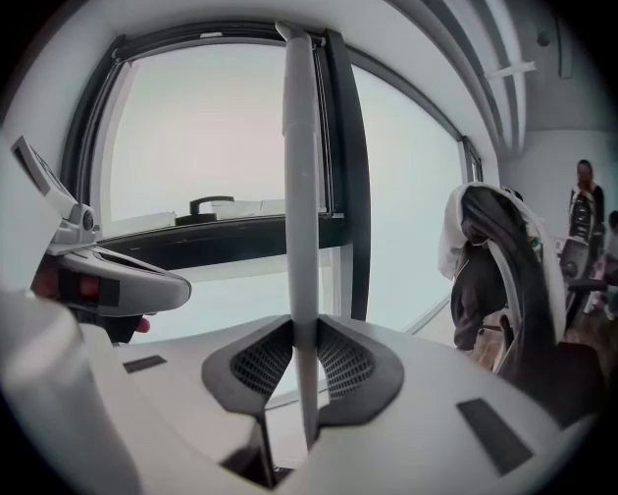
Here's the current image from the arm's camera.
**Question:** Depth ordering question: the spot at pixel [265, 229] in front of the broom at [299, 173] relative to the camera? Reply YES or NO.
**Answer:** NO

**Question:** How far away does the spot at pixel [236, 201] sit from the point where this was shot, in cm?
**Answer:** 38.8 cm

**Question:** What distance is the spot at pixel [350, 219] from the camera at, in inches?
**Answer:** 16.4 in

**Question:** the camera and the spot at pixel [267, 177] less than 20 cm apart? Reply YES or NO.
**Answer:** NO

